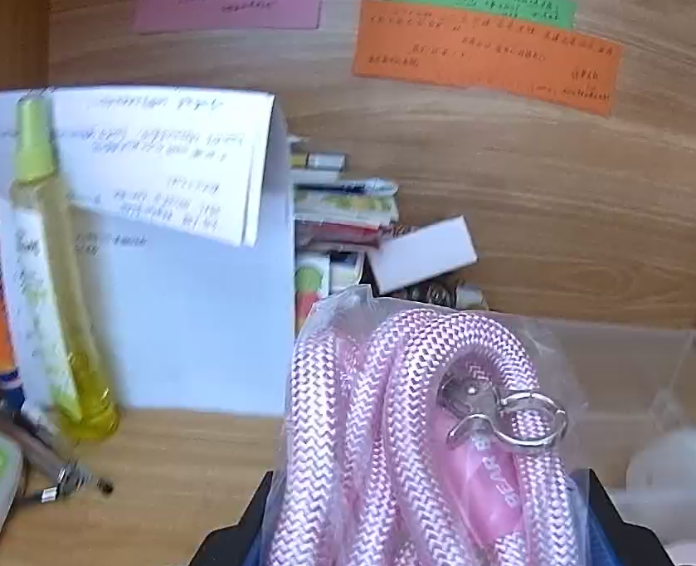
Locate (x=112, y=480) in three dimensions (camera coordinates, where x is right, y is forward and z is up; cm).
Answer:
(-15.0, 27.5, -11.4)

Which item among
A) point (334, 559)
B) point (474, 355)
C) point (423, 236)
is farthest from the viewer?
point (423, 236)

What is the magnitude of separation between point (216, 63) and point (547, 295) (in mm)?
345

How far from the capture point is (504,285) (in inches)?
17.02

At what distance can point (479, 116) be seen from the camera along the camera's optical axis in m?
0.375

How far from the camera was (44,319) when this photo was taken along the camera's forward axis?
0.262 m

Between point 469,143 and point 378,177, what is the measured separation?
0.076 metres

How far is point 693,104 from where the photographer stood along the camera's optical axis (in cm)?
35.2

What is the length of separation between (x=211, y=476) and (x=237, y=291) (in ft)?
0.368

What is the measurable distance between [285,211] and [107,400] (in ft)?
0.582

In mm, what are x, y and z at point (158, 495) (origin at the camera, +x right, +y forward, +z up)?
(-116, 267, -119)

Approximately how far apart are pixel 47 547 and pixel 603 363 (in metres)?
0.384

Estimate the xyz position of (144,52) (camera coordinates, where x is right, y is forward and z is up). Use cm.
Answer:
(-16.6, 35.5, 18.5)

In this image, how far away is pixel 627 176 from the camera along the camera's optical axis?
0.386m

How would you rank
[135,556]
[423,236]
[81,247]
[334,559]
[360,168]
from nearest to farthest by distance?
[334,559] → [135,556] → [81,247] → [423,236] → [360,168]

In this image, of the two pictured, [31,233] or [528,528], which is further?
[31,233]

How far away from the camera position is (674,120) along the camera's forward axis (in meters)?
0.361

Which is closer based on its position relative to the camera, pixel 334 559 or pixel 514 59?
pixel 334 559

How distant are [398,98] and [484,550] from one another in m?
0.344

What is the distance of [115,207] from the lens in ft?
0.830

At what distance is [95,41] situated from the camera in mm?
348

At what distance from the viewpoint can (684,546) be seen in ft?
0.588

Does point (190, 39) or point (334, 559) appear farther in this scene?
point (190, 39)
